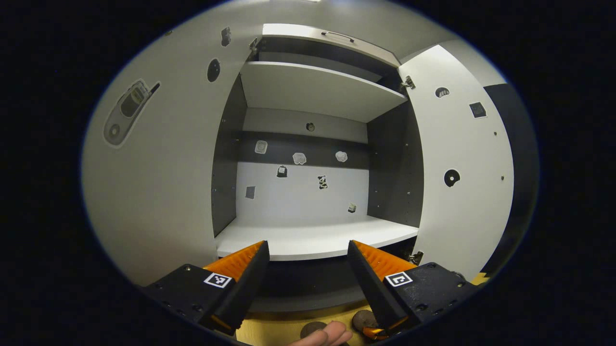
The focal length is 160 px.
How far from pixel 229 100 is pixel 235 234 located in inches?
13.25

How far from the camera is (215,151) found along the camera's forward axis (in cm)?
25.0

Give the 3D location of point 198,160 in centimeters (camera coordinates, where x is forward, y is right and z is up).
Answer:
(15.6, -13.5, 2.2)

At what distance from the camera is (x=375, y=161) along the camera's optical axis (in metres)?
0.533

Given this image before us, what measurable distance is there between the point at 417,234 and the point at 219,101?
0.533 metres

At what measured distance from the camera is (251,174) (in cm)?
46.7

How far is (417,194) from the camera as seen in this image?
33.9cm

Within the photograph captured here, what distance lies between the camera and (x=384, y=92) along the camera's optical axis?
35.1cm

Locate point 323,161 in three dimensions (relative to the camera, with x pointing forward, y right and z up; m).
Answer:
(0.521, 0.053, 0.058)

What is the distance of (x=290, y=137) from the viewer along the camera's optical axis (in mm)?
498

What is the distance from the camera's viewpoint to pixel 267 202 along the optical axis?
0.481m

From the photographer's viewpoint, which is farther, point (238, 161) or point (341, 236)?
point (238, 161)

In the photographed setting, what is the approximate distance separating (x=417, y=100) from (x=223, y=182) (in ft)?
1.909

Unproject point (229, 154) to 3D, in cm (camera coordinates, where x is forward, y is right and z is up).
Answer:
(35.6, -19.9, 6.3)

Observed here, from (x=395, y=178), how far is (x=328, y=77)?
389 millimetres

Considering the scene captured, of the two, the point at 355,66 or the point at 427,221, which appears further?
the point at 355,66

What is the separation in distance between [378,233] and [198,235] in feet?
1.191

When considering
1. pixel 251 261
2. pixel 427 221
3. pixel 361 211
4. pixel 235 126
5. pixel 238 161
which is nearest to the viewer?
pixel 251 261

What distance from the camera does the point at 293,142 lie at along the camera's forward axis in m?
0.499

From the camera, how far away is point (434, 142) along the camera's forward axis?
0.279 metres

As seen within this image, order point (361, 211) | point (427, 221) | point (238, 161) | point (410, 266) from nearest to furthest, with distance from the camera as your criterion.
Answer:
point (410, 266), point (427, 221), point (238, 161), point (361, 211)

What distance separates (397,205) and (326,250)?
0.303m

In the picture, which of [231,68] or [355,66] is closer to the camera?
[231,68]
